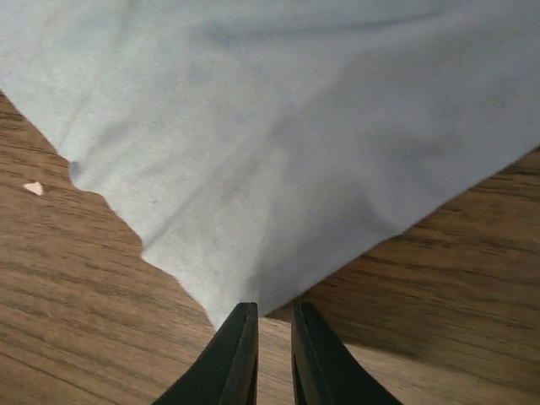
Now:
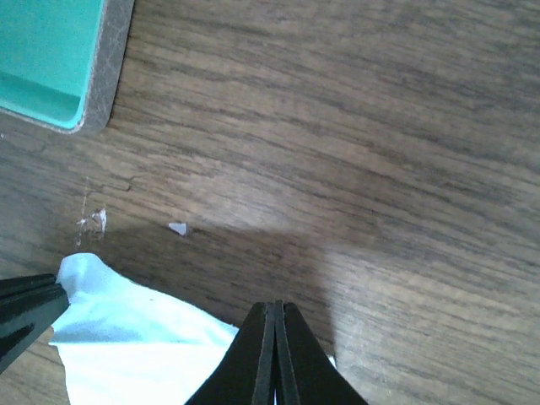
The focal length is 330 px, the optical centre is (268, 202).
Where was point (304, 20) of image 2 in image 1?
out of view
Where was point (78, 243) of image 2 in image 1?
out of view
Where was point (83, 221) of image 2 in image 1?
out of view
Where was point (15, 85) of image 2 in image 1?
out of view
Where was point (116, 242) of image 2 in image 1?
out of view
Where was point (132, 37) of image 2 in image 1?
out of view
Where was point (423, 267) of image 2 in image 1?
[307, 191]
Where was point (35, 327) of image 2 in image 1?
out of view
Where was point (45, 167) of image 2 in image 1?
out of view
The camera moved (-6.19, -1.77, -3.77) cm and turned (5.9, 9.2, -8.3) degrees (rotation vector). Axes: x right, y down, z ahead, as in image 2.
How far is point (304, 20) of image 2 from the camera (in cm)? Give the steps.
Match in image 1: out of view, so can't triangulate
Estimated depth: about 11.6 cm
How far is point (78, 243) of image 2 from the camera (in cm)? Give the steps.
Match in image 1: out of view, so can't triangulate
Estimated depth: about 15.1 cm
